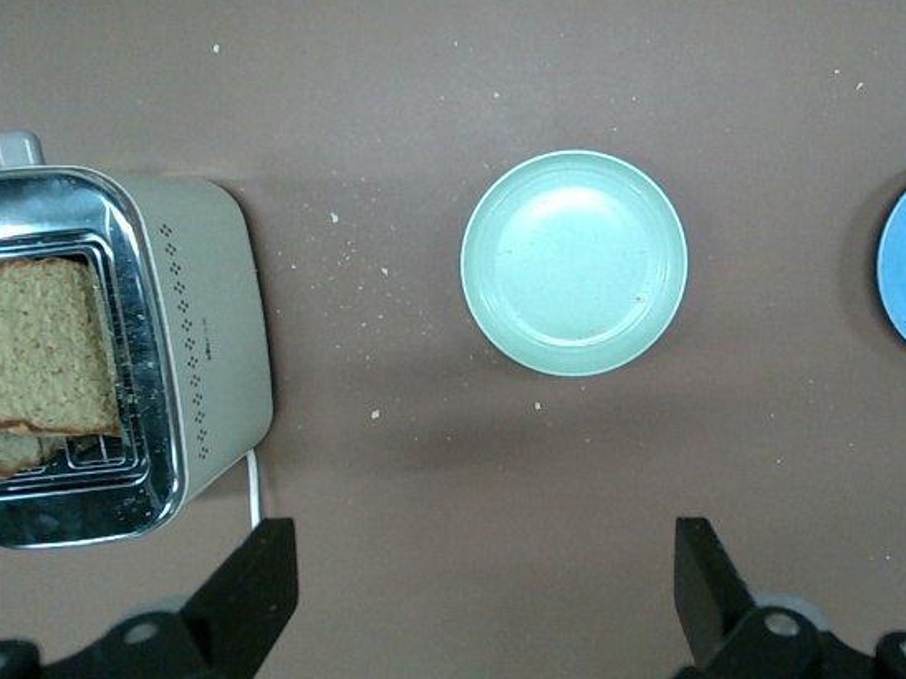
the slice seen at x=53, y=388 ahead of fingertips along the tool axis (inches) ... 9
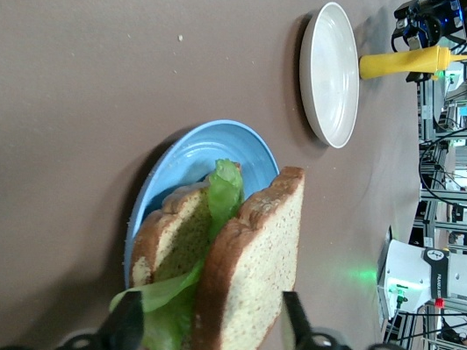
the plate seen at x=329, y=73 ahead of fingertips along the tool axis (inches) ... 15
